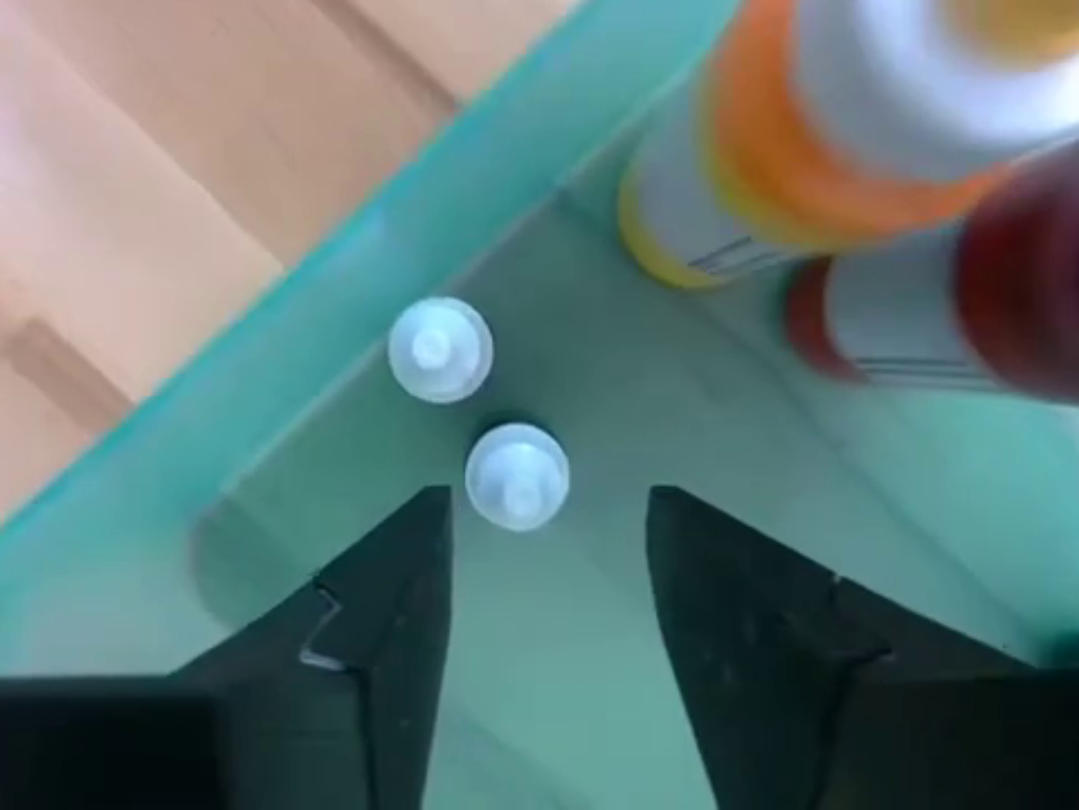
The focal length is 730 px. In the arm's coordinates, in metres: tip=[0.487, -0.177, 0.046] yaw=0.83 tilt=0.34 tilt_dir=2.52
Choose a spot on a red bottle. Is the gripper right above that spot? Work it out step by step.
Red bottle: pixel (1046, 302)
Spot straight below the gripper: (568, 522)
Offset right in the picture ≈ 0.053 m
Offset up in the picture ≈ 0.031 m
Picture right, in the arm's axes = (cos(yaw), sin(yaw)) = (cos(0.83), sin(0.83)) = (0.675, 0.738)
Picture up, in the arm's axes = (-sin(yaw), cos(yaw)) = (-0.738, 0.675)
Move = offset right × picture right + offset up × picture up = 0.053 × (0.675, 0.738) + 0.031 × (-0.738, 0.675) = (0.013, 0.060) m
New position = tip + move = (0.487, -0.177) + (0.013, 0.060) = (0.500, -0.117) m
Length of the move = √(0.013² + 0.060²) = 0.061 m
Lined up (within 0.02 m)? 0.061 ≥ 0.02, so no
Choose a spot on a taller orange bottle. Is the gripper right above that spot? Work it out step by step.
Taller orange bottle: pixel (850, 120)
Spot straight below the gripper: (568, 522)
Offset right in the picture ≈ 0.024 m
Offset up in the picture ≈ 0.046 m
Picture right, in the arm's axes = (cos(yaw), sin(yaw)) = (cos(0.83), sin(0.83)) = (0.675, 0.738)
Picture up, in the arm's axes = (-sin(yaw), cos(yaw)) = (-0.738, 0.675)
Move = offset right × picture right + offset up × picture up = 0.024 × (0.675, 0.738) + 0.046 × (-0.738, 0.675) = (-0.018, 0.049) m
New position = tip + move = (0.487, -0.177) + (-0.018, 0.049) = (0.469, -0.128) m
Length of the move = √((-0.018)² + 0.049²) = 0.052 m
Lined up (within 0.02 m)? 0.052 ≥ 0.02, so no
